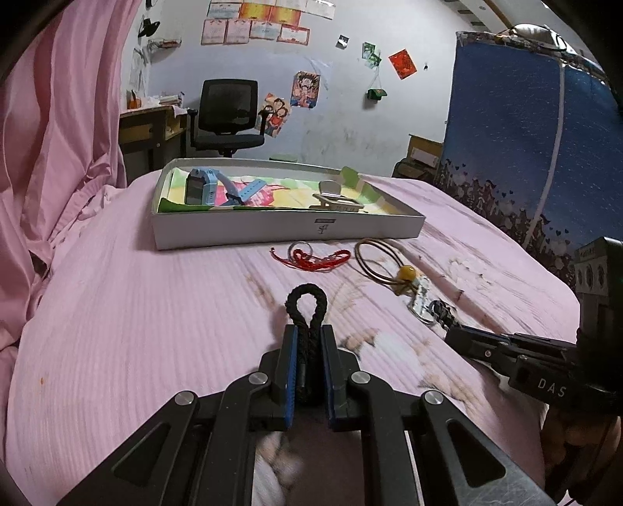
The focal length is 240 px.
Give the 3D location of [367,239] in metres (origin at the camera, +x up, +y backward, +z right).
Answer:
(0.038, -0.274, 0.071)

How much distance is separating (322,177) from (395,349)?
16.29 inches

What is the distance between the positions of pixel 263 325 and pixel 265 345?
1.5cm

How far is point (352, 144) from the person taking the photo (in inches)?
85.87

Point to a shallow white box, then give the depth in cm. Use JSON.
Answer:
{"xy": [289, 229], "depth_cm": 22.2}

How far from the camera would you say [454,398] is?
0.097 m

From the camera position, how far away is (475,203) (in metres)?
1.067

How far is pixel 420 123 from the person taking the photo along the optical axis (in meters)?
2.241

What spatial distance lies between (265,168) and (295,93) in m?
1.876

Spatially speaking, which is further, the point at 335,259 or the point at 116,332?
the point at 335,259

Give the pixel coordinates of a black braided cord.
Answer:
(307, 308)

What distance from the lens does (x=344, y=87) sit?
5.799 feet

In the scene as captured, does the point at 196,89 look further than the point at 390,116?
No

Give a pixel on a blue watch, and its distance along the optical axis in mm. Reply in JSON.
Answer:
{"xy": [202, 186], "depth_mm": 202}

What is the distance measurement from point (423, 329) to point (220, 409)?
139 mm

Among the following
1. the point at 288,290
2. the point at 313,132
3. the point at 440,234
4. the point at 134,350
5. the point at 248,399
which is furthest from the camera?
the point at 313,132

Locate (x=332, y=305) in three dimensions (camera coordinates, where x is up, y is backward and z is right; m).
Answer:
(-0.022, -0.152, 0.016)

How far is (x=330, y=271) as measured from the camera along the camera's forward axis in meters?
0.195

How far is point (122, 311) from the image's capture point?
114 mm

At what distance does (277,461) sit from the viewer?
0.069 m

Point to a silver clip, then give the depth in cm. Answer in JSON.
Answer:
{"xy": [335, 201], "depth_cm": 27.6}
